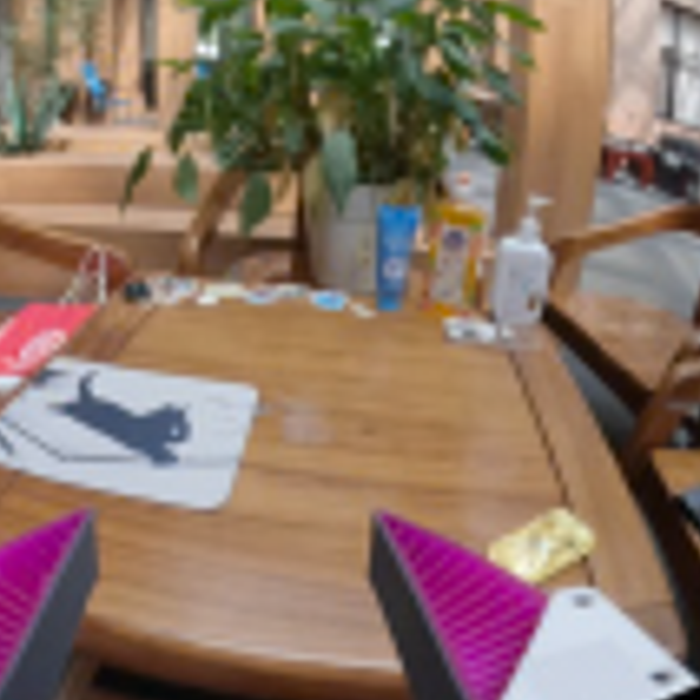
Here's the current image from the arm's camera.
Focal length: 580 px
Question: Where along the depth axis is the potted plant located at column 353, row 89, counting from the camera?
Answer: 121 centimetres.

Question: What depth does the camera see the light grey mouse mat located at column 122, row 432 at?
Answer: 54 centimetres.

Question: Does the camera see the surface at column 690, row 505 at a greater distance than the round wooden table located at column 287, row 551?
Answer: Yes.

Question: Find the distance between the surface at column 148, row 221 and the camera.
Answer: 200 centimetres.

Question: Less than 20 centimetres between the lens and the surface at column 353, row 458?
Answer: No.

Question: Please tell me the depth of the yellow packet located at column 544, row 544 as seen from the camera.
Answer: 46 centimetres.

